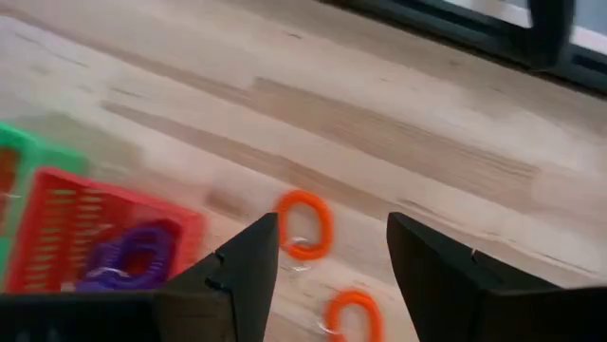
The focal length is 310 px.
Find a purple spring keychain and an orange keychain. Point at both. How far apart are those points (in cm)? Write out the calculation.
Purple spring keychain: at (148, 237), depth ≈ 24.6 cm
Orange keychain: at (302, 253), depth ≈ 24.1 cm
Gap in the image plane ≈ 12.4 cm
Depth gap = 24.6 - 24.1 = 0.5 cm
Distance = sqrt(gap in the image plane^2 + depth gap^2) = sqrt(12.4^2 + 0.5^2) = 12.4 cm
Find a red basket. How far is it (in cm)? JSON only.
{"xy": [81, 210], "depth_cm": 24.0}
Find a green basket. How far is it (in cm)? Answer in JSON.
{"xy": [36, 153], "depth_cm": 24.7}
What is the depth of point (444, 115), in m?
0.231
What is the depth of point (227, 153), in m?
0.246
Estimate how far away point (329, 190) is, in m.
0.240
